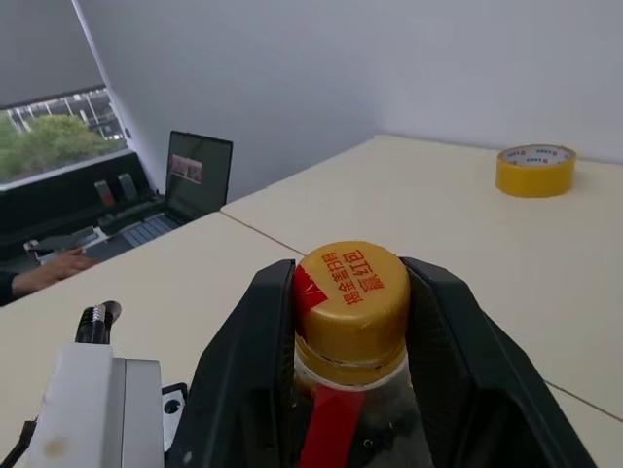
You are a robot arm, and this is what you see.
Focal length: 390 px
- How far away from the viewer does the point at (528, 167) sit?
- 46.4 cm
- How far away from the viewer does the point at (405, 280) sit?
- 8.5 cm
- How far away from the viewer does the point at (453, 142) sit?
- 70.3 cm
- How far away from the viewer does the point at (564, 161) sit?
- 45.9 cm
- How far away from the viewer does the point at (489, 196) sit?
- 49.8 cm
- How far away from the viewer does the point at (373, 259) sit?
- 9.2 cm
